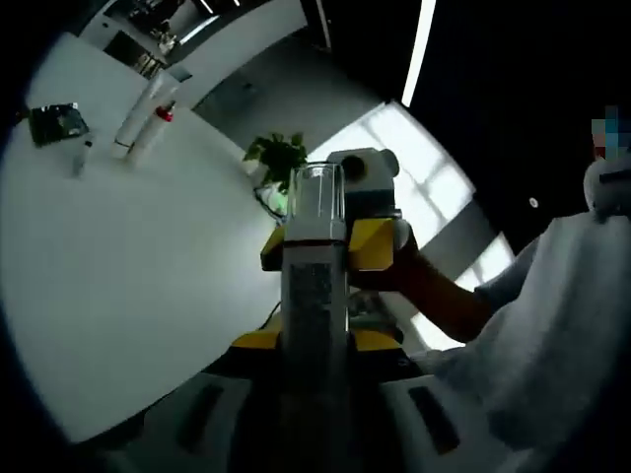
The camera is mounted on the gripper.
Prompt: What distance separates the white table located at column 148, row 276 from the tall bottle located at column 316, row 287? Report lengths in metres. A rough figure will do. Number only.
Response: 0.3

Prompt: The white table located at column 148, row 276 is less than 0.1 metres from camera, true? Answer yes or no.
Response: no

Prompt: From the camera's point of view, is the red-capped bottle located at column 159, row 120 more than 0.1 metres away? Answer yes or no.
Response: yes

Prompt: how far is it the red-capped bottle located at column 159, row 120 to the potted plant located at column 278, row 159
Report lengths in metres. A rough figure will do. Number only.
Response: 0.8

